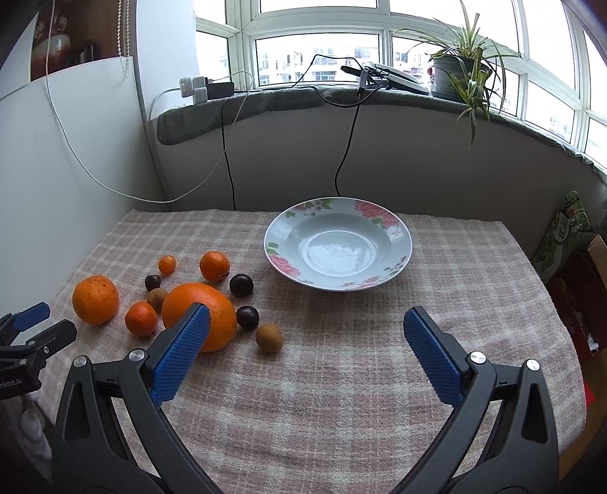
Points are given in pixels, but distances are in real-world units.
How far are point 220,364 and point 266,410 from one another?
2.46 inches

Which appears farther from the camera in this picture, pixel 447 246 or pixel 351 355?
pixel 447 246

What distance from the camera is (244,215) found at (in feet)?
1.290

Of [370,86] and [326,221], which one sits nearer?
[326,221]

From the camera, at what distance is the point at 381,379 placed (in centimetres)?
16.7

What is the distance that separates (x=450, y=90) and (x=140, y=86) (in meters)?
0.748

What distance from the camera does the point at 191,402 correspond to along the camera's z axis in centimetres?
15.2

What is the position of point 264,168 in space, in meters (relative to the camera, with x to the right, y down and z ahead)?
(-0.087, -0.153, 0.483)

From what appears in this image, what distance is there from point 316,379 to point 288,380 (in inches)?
0.95

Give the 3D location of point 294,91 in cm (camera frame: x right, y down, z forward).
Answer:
(-2.0, -28.8, 38.6)

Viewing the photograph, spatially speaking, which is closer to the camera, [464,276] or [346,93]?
[464,276]

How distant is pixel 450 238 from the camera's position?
1.014 feet

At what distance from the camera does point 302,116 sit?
0.411 m

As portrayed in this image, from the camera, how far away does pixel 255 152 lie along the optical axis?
1.524 ft

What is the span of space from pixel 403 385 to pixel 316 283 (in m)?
0.129

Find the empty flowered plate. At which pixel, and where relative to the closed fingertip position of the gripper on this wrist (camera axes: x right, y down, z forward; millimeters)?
[403, 244], offset (116, -32, 134)

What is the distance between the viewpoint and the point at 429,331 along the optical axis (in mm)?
78

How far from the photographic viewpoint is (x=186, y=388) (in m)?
0.162
